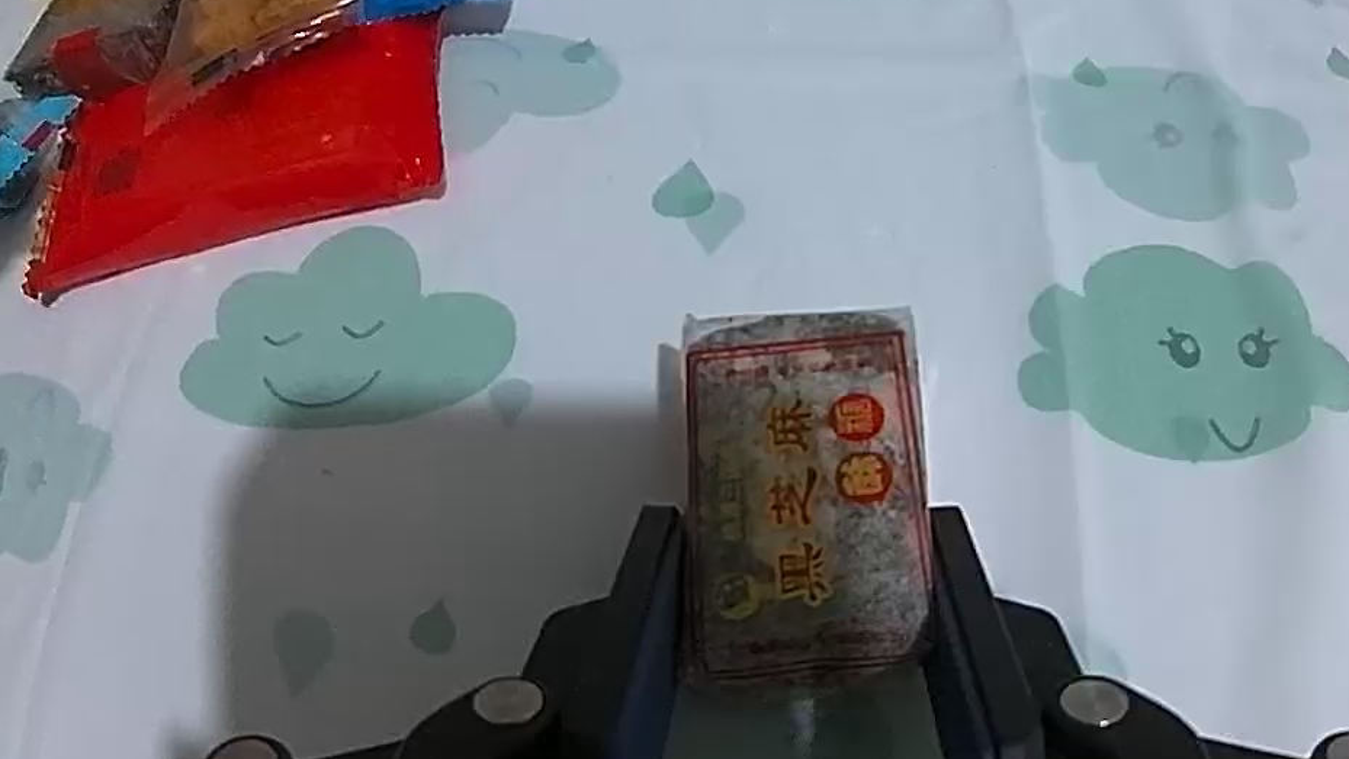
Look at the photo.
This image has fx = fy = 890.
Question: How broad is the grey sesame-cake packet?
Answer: 1.2 inches.

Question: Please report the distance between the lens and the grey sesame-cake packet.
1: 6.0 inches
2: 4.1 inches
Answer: 2

